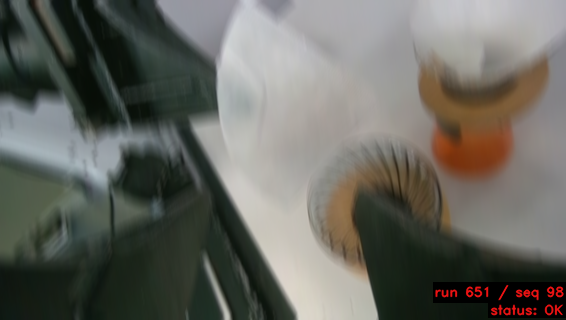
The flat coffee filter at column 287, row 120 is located 5.9 cm from the end effector's fingertips.
